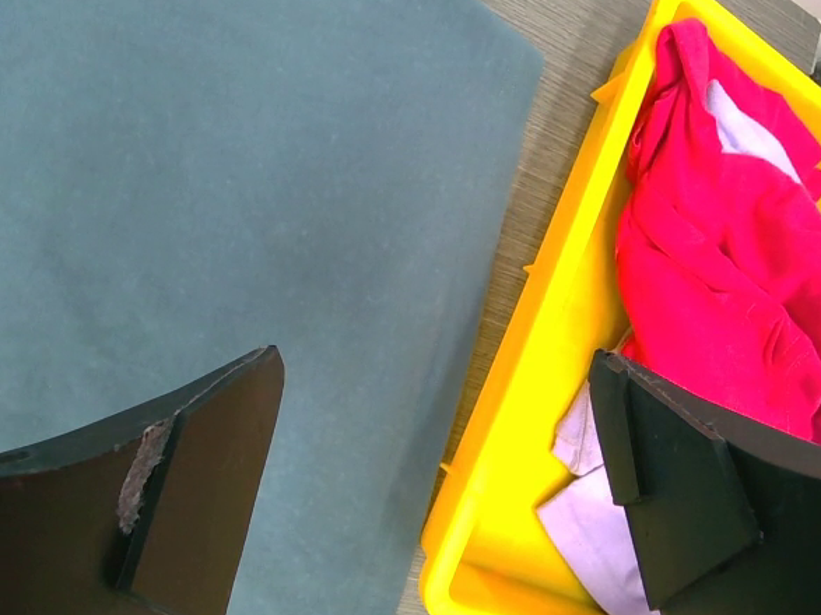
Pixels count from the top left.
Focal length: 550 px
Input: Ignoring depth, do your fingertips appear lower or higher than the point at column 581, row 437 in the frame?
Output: Higher.
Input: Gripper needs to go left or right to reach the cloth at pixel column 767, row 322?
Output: Right.
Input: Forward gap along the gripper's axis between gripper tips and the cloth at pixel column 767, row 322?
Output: 10.1 cm.
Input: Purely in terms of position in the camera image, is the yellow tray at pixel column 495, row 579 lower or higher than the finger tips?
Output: Lower.
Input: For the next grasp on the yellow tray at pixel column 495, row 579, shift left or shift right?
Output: Right.
